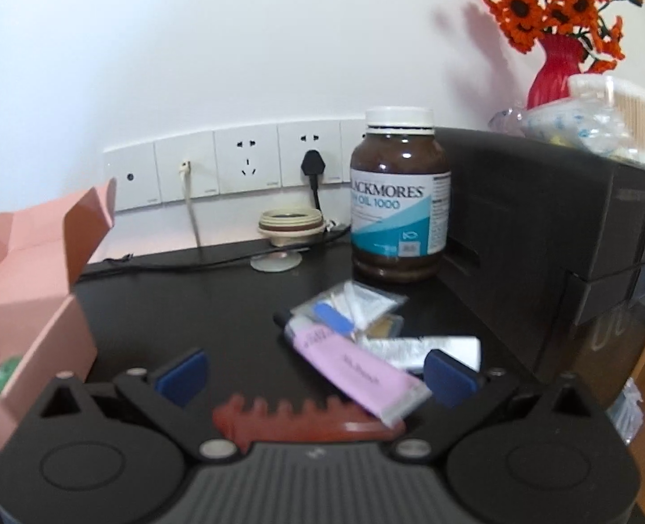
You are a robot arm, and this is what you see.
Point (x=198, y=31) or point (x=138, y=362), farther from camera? point (x=198, y=31)
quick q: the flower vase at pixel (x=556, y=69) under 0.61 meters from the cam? yes
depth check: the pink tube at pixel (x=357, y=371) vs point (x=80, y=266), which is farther point (x=80, y=266)
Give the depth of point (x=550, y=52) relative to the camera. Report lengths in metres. 0.309
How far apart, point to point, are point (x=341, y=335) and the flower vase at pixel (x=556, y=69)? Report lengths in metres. 0.450
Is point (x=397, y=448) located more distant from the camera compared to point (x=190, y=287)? no
